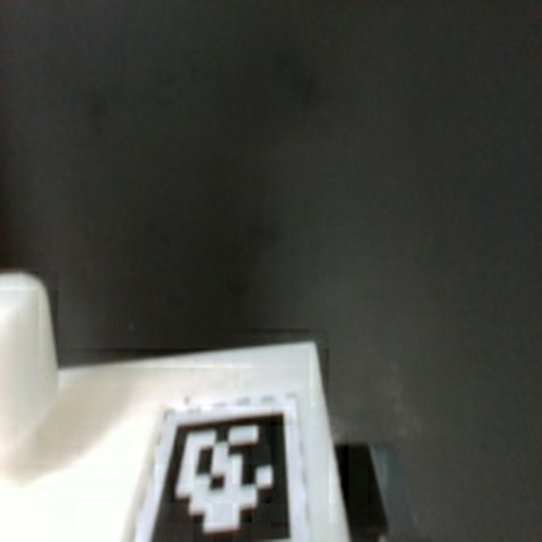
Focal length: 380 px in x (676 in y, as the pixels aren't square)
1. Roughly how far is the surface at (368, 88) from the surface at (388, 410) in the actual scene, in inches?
2.7 inches.
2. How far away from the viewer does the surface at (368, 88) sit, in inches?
4.9 inches.
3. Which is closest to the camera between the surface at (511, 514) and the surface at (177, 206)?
The surface at (177, 206).
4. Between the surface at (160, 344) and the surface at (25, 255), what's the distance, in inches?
1.9 inches.
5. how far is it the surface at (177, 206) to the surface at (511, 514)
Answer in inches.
5.9 inches.
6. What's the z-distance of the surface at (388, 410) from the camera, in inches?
5.8 inches.
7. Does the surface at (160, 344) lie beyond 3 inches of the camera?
Yes.
